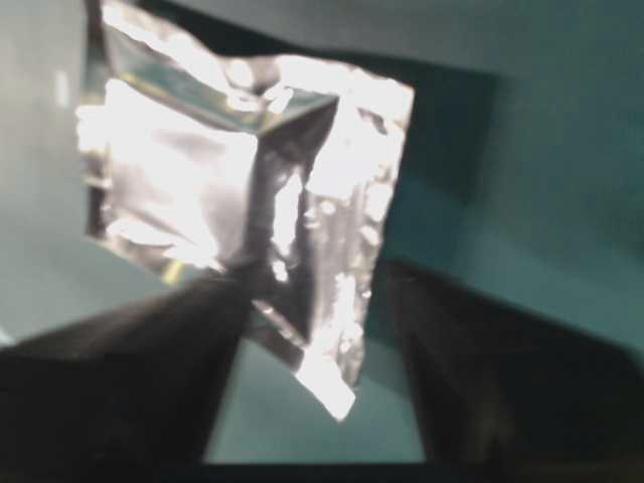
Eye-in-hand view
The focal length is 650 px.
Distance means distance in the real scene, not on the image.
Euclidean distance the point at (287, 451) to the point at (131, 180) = 15 centimetres
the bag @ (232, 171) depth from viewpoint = 27 centimetres
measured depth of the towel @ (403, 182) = towel not visible
